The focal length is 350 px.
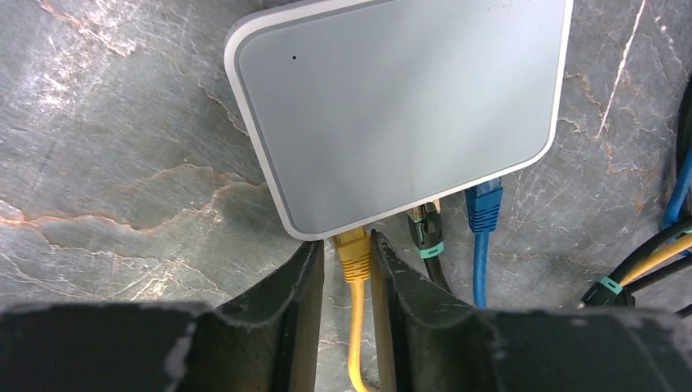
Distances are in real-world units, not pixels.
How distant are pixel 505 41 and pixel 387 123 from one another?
0.133 ft

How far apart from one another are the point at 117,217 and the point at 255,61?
0.078 metres

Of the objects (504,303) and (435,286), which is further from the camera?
(504,303)

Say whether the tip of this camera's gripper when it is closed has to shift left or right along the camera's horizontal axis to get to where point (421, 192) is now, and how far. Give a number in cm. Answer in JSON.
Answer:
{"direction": "right", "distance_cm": 2.6}

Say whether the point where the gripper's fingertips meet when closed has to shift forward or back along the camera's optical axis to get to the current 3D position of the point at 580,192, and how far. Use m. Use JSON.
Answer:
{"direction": "forward", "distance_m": 0.043}

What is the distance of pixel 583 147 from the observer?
6.84 inches

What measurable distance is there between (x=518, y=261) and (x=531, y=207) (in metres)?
0.039

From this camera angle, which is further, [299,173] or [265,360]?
[299,173]

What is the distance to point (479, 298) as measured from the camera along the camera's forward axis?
189 mm

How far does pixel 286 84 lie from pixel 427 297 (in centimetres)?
6.2

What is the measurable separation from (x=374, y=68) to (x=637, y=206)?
0.215 metres

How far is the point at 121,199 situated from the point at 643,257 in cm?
28.5

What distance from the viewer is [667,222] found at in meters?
0.225

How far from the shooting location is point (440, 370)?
5.2cm

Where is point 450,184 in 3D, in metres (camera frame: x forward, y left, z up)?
(0.123, -0.034, 0.004)

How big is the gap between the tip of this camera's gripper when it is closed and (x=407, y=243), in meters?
0.036

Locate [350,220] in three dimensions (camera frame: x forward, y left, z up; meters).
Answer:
(0.120, 0.001, -0.008)

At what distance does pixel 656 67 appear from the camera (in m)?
0.161

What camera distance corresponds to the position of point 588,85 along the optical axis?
154 millimetres

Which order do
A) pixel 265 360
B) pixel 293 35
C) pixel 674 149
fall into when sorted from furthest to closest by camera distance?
1. pixel 674 149
2. pixel 293 35
3. pixel 265 360

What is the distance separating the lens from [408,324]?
0.062 m

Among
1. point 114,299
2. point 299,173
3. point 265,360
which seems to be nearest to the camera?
point 265,360

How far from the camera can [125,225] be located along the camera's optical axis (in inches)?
4.81

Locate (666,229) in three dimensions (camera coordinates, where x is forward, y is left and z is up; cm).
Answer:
(22.3, -20.0, -2.0)

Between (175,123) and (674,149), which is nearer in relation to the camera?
(175,123)

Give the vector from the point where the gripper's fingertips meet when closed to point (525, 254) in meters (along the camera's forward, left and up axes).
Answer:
(0.057, -0.104, -0.015)

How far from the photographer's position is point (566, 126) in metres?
0.163
